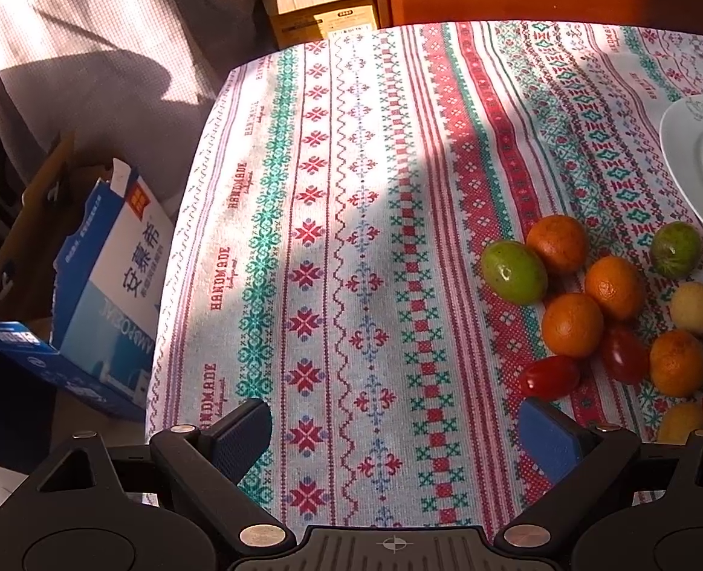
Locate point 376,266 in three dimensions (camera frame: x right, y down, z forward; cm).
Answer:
(1.2, -0.9, 22.8)

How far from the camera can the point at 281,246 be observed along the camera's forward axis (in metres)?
0.25

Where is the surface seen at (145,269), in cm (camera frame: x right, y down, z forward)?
(-24.5, -1.9, 49.7)

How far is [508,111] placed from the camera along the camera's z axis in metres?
0.28

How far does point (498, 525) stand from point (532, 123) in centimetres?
24.4

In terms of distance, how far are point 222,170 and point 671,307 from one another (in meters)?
0.28

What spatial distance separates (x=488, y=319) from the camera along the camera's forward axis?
0.21m

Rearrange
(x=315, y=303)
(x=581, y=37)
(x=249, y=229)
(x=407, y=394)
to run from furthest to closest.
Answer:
(x=581, y=37), (x=249, y=229), (x=315, y=303), (x=407, y=394)

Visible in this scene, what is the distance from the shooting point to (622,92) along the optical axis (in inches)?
10.77

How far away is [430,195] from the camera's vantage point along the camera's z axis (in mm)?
251

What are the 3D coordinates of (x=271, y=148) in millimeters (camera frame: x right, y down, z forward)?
(-57, -94, 299)

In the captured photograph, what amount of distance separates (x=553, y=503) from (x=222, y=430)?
7.9cm

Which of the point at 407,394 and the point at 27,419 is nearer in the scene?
the point at 407,394

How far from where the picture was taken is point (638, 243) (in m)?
0.21

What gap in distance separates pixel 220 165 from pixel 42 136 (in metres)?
0.33

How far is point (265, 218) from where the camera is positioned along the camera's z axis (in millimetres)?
261

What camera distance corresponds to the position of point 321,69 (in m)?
0.34

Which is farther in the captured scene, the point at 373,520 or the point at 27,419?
the point at 27,419

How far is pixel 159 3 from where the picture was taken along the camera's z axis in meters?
0.37

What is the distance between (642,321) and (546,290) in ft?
0.18

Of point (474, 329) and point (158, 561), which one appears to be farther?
point (474, 329)

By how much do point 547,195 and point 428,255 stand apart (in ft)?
0.26

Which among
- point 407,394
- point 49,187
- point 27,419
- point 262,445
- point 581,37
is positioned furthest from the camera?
point 27,419
